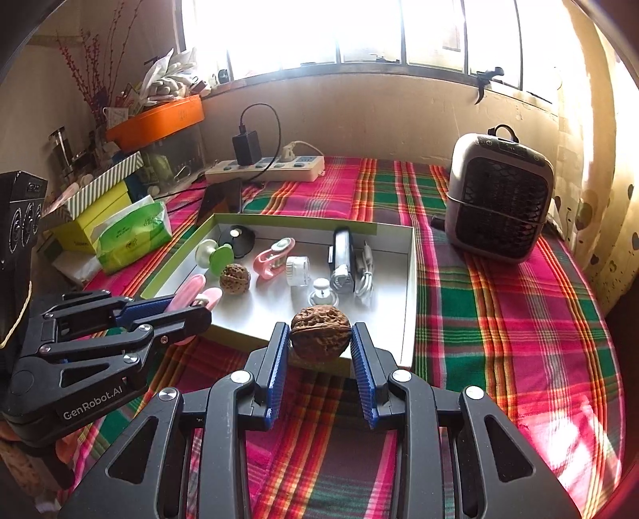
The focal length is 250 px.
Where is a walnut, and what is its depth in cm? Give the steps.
Pixel: (320, 330)
Edge pixels: (290, 333), (351, 333)
Apparent span = 351 - 290 = 61 px
Physical span ~ 2.8 cm
Depth = focal length * physical span / apparent span = 250 * 2.8 / 61 = 11.5 cm
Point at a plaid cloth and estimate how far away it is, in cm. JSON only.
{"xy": [522, 332], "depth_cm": 16.3}
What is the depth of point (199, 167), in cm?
58.0
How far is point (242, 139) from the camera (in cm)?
41.7
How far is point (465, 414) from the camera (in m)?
0.06
